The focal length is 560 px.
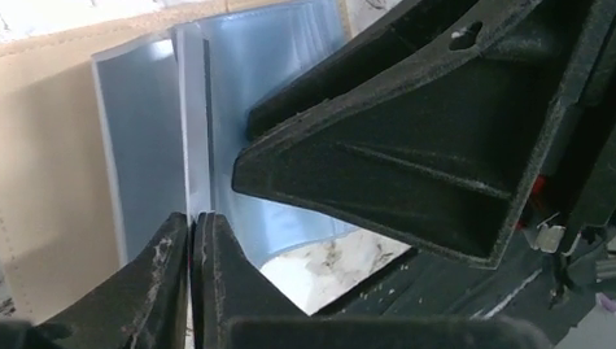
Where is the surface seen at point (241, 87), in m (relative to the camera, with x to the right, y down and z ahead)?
(-0.024, -0.031, 0.200)

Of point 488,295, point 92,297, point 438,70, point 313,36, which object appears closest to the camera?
point 92,297

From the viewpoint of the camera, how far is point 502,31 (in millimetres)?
137

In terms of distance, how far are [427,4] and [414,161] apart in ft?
0.180

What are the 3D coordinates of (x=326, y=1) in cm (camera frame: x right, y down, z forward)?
(0.7, -6.7, 21.9)

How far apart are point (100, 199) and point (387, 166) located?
92 millimetres

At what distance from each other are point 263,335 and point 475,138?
0.137m

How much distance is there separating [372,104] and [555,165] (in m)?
0.054

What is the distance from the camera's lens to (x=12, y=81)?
154mm

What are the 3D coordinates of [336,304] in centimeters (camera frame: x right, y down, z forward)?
(1.2, 5.9, 26.2)

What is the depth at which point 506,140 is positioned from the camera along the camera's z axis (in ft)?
0.523

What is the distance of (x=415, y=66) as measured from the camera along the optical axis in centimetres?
15.0

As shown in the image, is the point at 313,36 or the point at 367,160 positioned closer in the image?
the point at 367,160

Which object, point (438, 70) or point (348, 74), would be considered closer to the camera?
point (438, 70)

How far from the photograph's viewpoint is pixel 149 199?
17.8 centimetres

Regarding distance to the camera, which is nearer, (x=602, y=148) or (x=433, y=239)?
(x=602, y=148)

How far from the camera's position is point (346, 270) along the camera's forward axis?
263 mm

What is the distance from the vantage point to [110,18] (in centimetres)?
17.3

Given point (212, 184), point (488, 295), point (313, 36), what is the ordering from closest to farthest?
point (212, 184) < point (313, 36) < point (488, 295)

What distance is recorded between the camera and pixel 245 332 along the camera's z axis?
34 mm

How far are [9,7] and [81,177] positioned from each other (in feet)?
0.183

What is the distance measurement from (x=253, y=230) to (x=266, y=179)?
0.135ft

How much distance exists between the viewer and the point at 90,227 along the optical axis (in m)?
0.176
